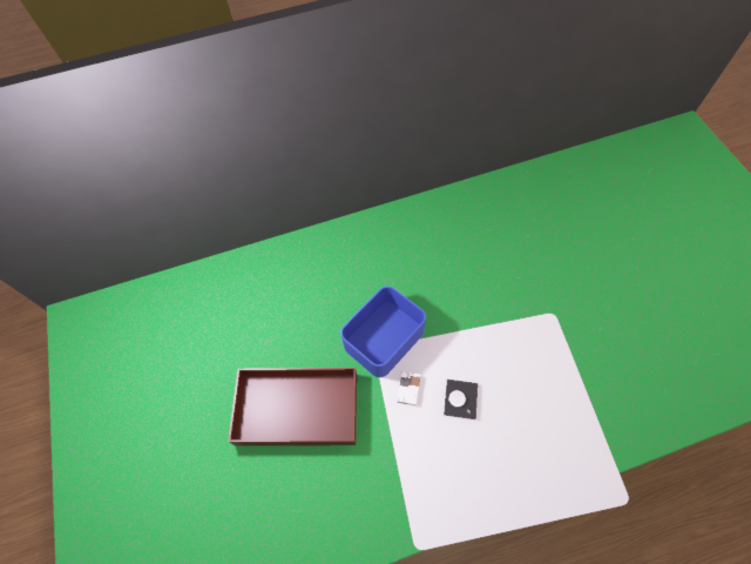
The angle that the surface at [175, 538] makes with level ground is 0°.
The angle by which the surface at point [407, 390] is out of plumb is 90°.
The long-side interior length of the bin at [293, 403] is 230 millimeters.
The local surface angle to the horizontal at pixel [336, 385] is 0°.
